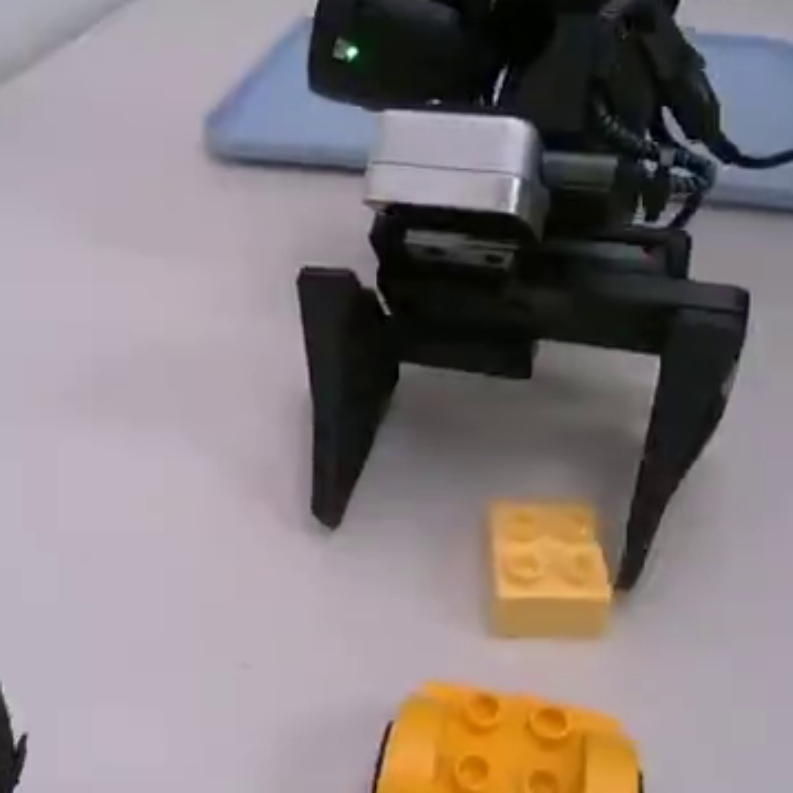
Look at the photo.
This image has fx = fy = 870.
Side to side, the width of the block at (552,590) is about 3 centimetres.
